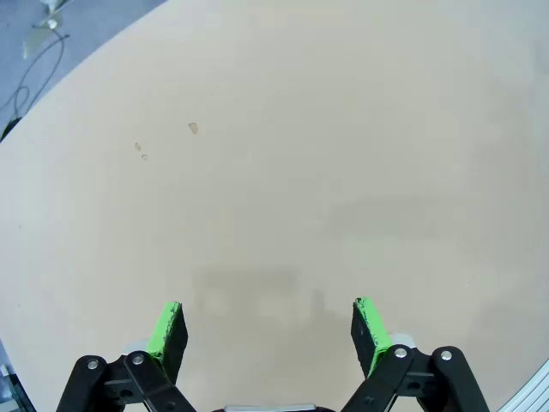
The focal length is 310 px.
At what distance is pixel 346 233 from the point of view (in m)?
0.253

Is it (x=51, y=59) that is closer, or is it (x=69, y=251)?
(x=69, y=251)

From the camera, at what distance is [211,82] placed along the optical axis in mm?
279

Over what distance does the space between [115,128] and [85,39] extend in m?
1.632

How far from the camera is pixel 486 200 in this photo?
0.247 meters

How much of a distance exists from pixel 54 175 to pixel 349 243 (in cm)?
32.1

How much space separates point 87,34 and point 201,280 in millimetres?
1815

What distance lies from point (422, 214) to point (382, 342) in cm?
17.8

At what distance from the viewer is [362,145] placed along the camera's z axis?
0.261m

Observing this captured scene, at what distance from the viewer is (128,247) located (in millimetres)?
264

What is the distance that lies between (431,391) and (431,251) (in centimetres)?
17.9

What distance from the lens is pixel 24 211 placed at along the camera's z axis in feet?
0.916

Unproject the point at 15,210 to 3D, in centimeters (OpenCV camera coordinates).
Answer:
(-32.7, -1.5, 28.1)

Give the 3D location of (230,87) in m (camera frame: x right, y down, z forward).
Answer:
(-0.048, -0.131, 0.277)

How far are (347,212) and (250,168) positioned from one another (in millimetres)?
92

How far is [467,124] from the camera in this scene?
256 mm

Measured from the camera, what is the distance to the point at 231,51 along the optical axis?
282 millimetres

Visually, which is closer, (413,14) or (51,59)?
(413,14)

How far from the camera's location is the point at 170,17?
296mm

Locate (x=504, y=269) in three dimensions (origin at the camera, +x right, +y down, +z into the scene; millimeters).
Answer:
(213, 44, 238)
